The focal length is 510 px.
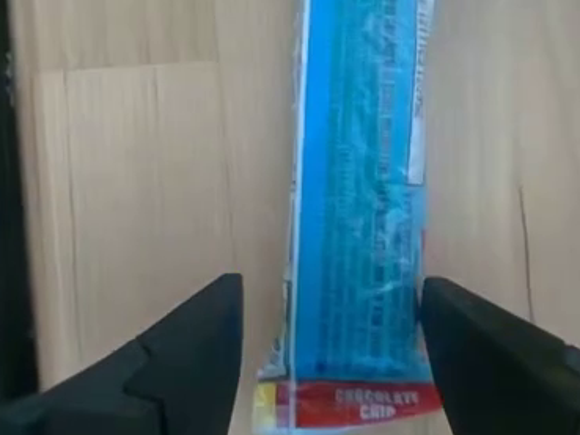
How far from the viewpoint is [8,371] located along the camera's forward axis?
0.371 feet

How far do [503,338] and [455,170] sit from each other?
0.05 metres

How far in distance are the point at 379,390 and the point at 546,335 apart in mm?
37

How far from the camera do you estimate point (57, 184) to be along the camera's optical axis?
118 millimetres

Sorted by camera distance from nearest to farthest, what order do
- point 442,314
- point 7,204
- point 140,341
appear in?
point 140,341 → point 442,314 → point 7,204

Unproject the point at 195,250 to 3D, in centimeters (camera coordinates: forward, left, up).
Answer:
(11.9, 2.2, -0.8)

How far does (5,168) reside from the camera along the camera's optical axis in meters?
0.12

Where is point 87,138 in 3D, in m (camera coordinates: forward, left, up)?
(0.118, 0.047, 0.018)

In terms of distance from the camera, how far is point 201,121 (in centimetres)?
11.9

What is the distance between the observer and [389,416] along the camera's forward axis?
0.335ft

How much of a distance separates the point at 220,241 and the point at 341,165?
3.5 centimetres

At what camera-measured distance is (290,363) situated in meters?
0.10

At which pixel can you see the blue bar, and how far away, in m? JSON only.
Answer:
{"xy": [357, 173], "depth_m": 0.103}

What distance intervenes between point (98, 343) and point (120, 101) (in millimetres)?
56

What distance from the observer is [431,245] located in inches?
4.74

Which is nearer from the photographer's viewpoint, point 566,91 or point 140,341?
point 140,341

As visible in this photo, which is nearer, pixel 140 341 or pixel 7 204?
pixel 140 341

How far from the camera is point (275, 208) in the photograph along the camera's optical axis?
11.9 centimetres
